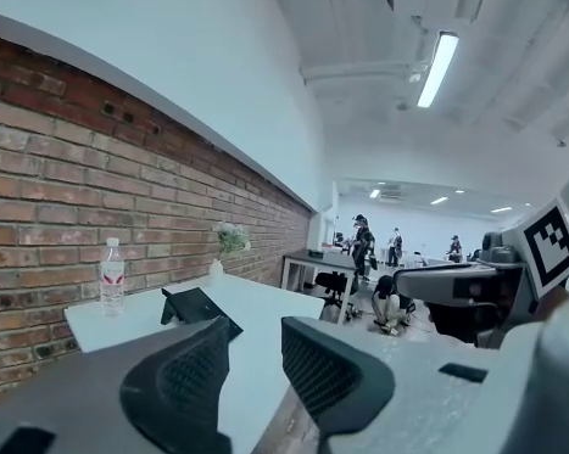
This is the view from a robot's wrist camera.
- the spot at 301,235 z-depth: 290 cm
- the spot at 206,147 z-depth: 83 cm
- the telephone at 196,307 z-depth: 43 cm
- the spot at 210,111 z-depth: 63 cm
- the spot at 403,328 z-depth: 220 cm
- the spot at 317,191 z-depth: 294 cm
